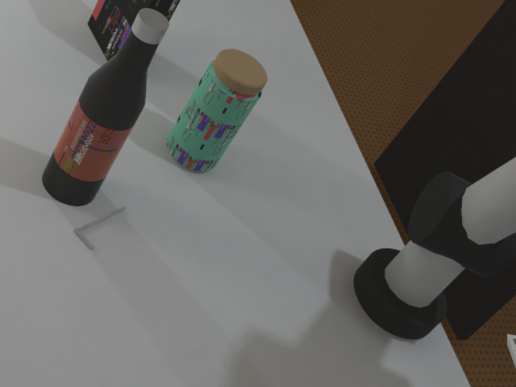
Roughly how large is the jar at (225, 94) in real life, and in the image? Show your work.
Real span ≈ 15.1 cm
Opposite edges: (184, 166), (249, 55)
Apparent span = sqrt((249 - 184)^2 + (166 - 55)^2) = 129 px
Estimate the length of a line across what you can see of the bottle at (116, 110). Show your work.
Real span ≈ 5.8 cm
Opposite edges: (81, 93), (136, 120)
Apparent span = sqrt((136 - 81)^2 + (120 - 93)^2) = 61 px
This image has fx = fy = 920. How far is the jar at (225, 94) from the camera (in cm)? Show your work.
Depth = focal length * real span / apparent span = 920 * 15.1 / 129 = 107.7 cm
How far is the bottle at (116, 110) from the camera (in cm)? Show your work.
Depth = focal length * real span / apparent span = 920 * 5.8 / 61 = 87.5 cm
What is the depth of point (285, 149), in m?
1.208
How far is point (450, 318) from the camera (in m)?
2.595
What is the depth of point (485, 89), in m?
2.571
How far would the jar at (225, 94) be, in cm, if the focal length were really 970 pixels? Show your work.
Depth = focal length * real span / apparent span = 970 * 15.1 / 129 = 113.5 cm
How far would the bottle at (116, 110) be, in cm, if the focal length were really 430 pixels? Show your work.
Depth = focal length * real span / apparent span = 430 * 5.8 / 61 = 40.9 cm
